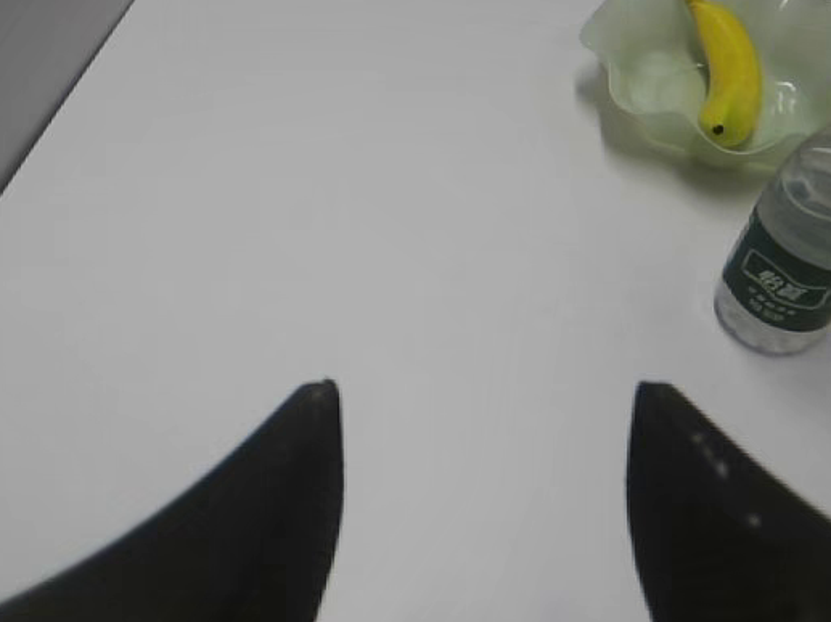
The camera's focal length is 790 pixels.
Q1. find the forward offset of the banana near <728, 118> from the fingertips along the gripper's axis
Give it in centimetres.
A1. 37.2 cm

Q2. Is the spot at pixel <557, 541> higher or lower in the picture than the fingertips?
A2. lower

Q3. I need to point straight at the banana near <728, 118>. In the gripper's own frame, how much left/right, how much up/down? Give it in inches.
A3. 6.1 in to the right; 1.5 in down

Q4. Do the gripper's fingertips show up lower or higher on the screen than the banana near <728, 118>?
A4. lower

